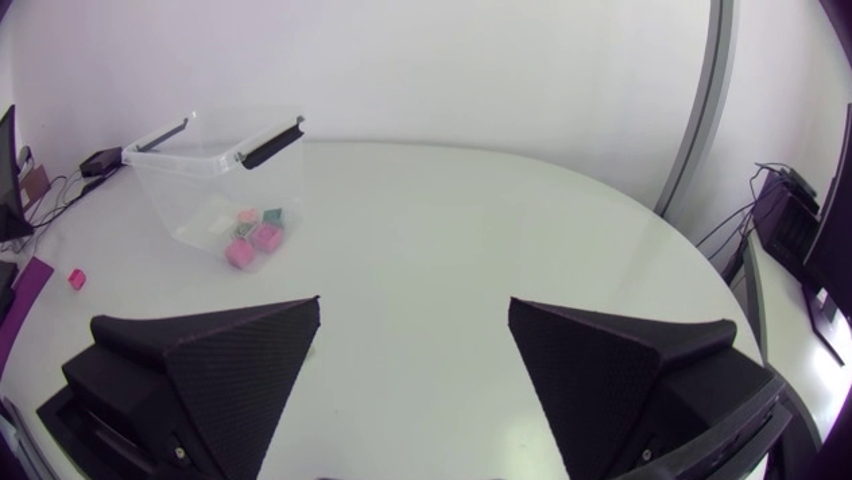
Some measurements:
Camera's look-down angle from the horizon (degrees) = 40
